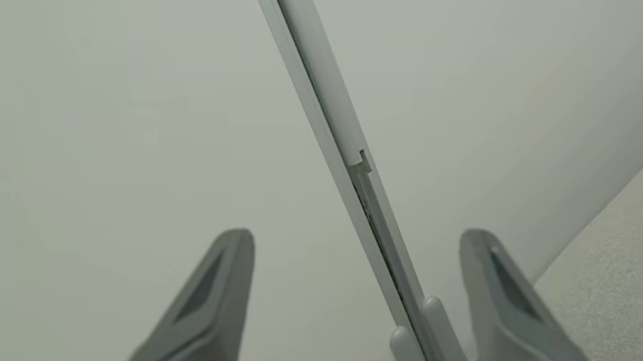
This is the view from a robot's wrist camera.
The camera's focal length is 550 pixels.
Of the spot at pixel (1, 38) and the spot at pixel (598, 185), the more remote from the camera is the spot at pixel (598, 185).
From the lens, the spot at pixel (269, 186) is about seventy centimetres away.
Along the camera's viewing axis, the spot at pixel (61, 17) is fifty-seven centimetres out.
